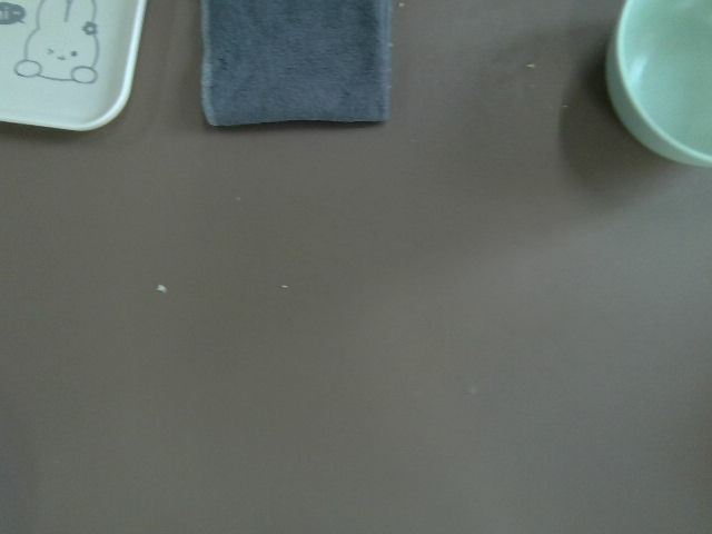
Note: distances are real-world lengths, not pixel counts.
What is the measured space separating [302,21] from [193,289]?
0.195 metres

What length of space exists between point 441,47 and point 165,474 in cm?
34.1

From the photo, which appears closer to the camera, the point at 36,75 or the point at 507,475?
the point at 507,475

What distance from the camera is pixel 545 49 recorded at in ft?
1.125

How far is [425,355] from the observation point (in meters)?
0.339

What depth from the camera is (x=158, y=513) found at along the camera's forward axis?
0.342 meters

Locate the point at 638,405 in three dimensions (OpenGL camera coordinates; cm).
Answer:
(18.1, -9.1, -33.1)

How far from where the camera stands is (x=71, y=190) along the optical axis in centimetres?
35.5

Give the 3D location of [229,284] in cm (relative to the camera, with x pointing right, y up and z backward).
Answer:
(-8.6, -1.3, -34.7)

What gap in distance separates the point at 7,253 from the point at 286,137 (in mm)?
210

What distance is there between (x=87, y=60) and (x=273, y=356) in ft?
0.794

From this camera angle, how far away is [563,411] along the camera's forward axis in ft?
1.094

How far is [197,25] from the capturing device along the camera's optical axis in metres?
0.355

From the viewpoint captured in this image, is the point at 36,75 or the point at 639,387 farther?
the point at 36,75

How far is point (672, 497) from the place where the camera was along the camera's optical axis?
328 millimetres

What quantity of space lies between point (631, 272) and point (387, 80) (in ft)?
0.665

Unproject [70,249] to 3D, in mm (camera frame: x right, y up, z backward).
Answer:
(-197, 11, -353)

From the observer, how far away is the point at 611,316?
334 millimetres

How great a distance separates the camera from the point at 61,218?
0.355 metres

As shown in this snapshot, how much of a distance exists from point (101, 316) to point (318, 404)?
160mm
